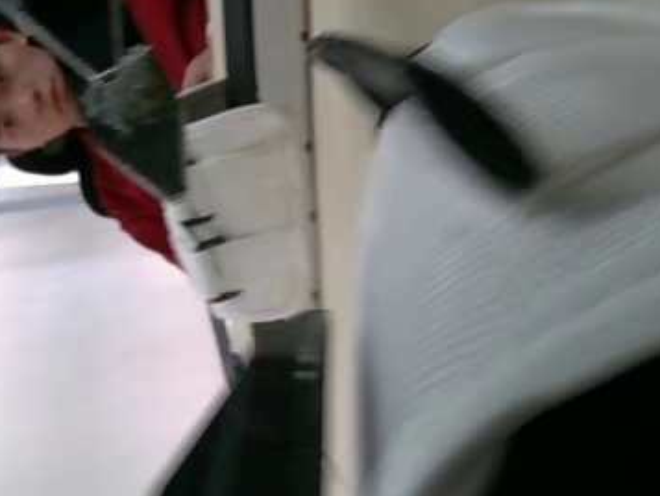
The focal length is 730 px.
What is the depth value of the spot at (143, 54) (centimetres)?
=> 14.2 centimetres
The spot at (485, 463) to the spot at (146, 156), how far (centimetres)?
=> 9.7 centimetres
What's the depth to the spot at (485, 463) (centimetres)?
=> 6.7 centimetres
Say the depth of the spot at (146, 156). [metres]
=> 0.141 metres
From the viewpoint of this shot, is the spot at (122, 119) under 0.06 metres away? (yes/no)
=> no
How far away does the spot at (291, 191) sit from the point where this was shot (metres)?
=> 0.351 metres
